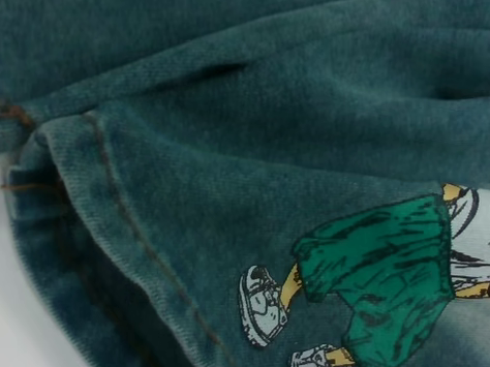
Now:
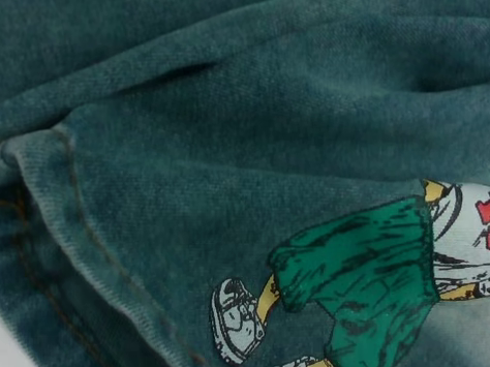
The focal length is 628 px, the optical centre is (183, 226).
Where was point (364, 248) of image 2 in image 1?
[384, 243]
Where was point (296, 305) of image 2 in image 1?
[317, 295]
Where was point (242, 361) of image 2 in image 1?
[266, 344]
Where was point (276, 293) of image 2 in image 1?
[299, 282]
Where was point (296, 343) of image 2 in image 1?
[316, 331]
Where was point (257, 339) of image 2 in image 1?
[281, 324]
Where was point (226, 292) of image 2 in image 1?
[253, 277]
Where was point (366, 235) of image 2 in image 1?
[385, 231]
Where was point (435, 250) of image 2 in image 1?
[452, 248]
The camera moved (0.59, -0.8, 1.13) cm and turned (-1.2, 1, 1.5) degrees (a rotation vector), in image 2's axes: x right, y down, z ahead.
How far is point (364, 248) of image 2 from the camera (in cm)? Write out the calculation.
Match in image 1: (384, 243)
Lens distortion: small
Corrected for the turn = (384, 243) rotated by (1.2, -1, -1.5) degrees = (372, 225)
Shift in y = 225 - 248 = -23 px
Pixels from centre = 225 - 226 = -1 px
Depth = (focal length * move down - pixels from centre * move ahead) / shift = (628 * (-0.8) - (-1) * 1.13) / (-23) = (-502.4 - (-1.13)) / (-23) = -501.27 / (-23) = 21.8 cm
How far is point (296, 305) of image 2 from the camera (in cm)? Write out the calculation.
Match in image 1: (317, 295)
Lens distortion: small
Corrected for the turn = (317, 295) rotated by (1.2, -1, -1.5) degrees = (307, 278)
Shift in y = 278 - 305 = -27 px
Pixels from centre = 278 - 226 = 52 px
Depth = (focal length * move down - pixels from centre * move ahead) / shift = (628 * (-0.8) - 52 * 1.13) / (-27) = (-502.4 - 58.76) / (-27) = -561.16 / (-27) = 20.8 cm
